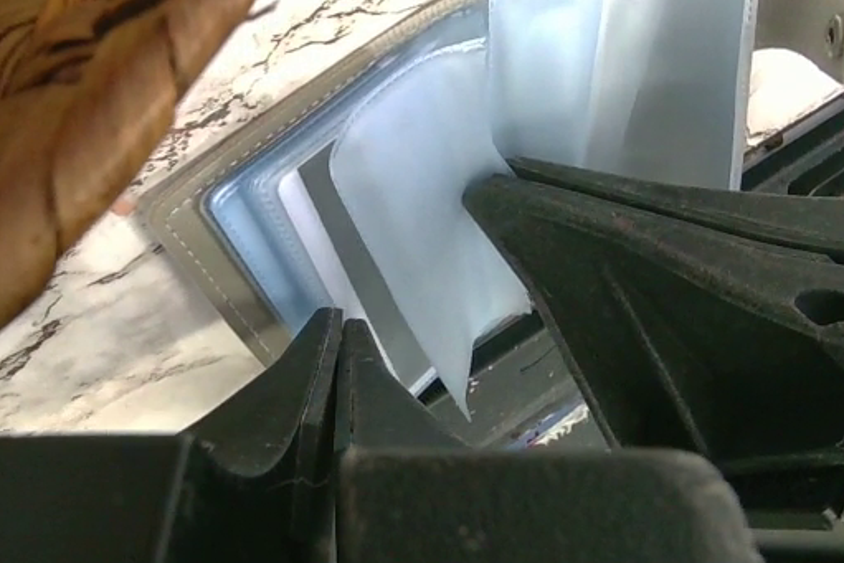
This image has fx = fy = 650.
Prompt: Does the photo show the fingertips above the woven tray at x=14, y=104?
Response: No.

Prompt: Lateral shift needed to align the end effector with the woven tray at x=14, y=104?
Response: Estimate: 0.7in left.

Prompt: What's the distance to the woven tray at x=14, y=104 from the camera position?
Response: Looks like 1.7in.

